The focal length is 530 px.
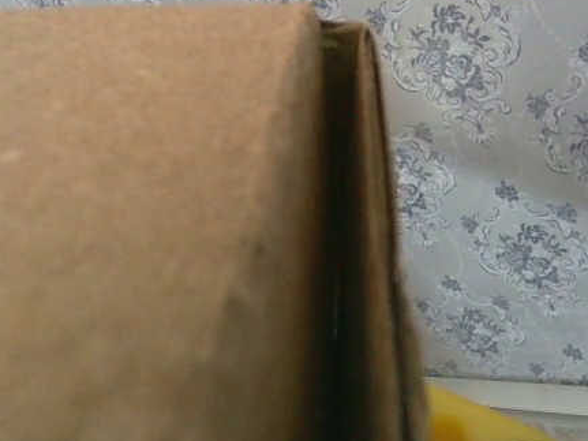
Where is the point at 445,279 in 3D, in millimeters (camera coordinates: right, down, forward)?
(98, 38, 344)

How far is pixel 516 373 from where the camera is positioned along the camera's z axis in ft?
1.22

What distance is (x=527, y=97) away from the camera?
24.2 cm

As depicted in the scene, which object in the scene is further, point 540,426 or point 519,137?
point 540,426

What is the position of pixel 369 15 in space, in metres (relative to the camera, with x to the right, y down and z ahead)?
(0.036, -0.099, 0.252)

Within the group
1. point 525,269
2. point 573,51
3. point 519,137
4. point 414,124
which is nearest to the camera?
point 573,51

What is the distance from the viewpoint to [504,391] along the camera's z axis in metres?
0.36

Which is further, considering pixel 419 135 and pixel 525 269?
pixel 525 269

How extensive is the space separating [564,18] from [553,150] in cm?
6.6

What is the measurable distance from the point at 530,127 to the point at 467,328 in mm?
165

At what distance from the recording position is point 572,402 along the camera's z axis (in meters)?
0.33

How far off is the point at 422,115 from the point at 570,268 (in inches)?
4.80

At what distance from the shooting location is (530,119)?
24.8 centimetres

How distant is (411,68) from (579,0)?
0.08 m

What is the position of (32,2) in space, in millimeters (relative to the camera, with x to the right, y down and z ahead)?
(-175, -146, 353)

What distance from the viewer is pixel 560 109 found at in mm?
238

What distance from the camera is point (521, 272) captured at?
31.2cm

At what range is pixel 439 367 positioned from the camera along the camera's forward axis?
1.338 ft

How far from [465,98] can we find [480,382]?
0.718 feet

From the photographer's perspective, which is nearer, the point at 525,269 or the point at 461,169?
the point at 461,169

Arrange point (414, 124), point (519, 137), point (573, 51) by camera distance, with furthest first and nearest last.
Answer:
point (414, 124)
point (519, 137)
point (573, 51)

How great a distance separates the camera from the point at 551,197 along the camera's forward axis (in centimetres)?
27.0
